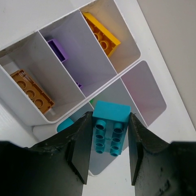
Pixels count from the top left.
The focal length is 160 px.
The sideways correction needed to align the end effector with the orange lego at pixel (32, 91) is 11 centimeters left.
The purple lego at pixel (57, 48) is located 13 centimeters from the end effector's fingertips.
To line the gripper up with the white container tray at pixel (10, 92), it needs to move 12 centimeters left.
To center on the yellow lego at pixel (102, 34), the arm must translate left.
